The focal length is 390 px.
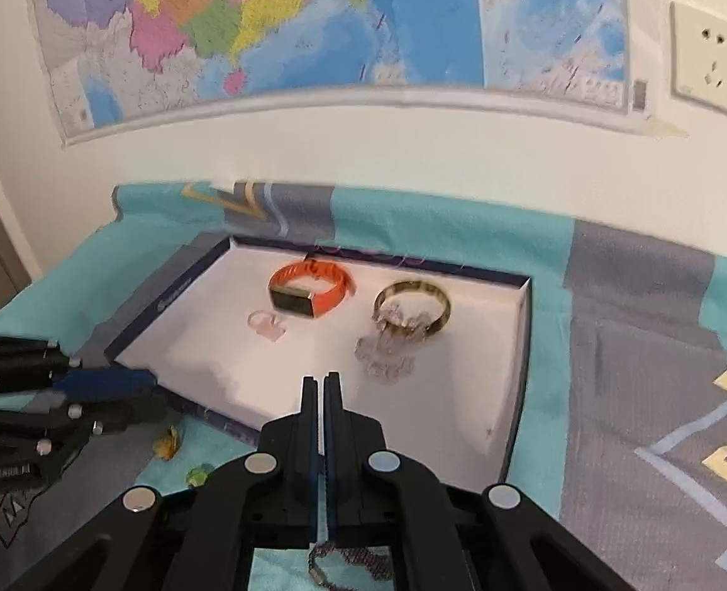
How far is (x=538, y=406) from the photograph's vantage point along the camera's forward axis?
0.758 feet

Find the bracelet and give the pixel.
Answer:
(351, 581)

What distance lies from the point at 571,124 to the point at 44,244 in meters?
1.411

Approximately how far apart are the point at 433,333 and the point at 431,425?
79mm

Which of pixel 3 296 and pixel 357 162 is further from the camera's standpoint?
pixel 3 296

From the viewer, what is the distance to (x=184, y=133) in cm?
45.8

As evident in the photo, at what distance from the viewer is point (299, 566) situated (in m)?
0.166

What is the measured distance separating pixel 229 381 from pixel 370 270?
0.153 metres

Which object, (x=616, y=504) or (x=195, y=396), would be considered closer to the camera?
(x=616, y=504)

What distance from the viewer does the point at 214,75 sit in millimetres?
385

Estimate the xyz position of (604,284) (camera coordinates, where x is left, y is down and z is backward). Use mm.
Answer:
(-240, -10, -330)

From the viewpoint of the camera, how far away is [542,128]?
299mm

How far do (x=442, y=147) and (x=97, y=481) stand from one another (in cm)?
40.8

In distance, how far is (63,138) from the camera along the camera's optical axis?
0.575 m

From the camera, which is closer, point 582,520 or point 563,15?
point 582,520

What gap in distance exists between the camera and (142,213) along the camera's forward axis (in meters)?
0.548

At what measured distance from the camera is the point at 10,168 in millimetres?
778

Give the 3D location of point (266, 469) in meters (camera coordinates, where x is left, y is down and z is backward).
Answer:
(0.020, 0.037, -0.073)
